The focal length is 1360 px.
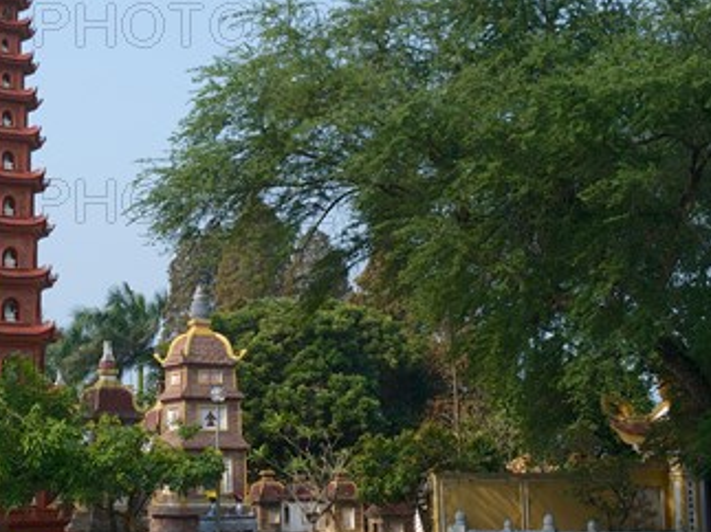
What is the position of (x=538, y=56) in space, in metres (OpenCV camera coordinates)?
(3.31, -3.83, 25.07)

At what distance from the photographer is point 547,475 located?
3327cm

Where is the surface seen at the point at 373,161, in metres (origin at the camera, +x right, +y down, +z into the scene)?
(0.31, -1.89, 24.61)

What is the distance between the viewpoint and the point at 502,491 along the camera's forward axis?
108 feet

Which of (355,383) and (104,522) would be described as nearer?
(104,522)

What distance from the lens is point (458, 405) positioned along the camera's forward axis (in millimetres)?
48676

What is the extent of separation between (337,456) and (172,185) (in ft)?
61.0

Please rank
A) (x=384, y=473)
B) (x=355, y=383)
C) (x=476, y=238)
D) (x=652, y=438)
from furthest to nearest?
(x=355, y=383) > (x=384, y=473) > (x=652, y=438) > (x=476, y=238)

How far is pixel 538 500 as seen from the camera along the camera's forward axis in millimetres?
33093

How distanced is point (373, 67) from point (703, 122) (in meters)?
6.37

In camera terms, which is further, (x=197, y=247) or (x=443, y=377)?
(x=443, y=377)

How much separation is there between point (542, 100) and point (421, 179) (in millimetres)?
3364

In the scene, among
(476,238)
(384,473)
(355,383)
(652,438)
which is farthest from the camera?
(355,383)

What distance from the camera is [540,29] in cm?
2742

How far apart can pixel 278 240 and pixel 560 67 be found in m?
6.60

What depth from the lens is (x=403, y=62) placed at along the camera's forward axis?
27033 millimetres

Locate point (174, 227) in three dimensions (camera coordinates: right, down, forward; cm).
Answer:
(-363, -77, 2712)

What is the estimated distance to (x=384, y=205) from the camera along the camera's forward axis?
87.7ft

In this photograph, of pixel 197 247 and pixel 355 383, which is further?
pixel 355 383

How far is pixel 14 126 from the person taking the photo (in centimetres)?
4199

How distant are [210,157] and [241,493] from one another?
624 inches

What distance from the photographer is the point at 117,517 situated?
1450 inches

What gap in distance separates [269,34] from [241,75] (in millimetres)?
1147
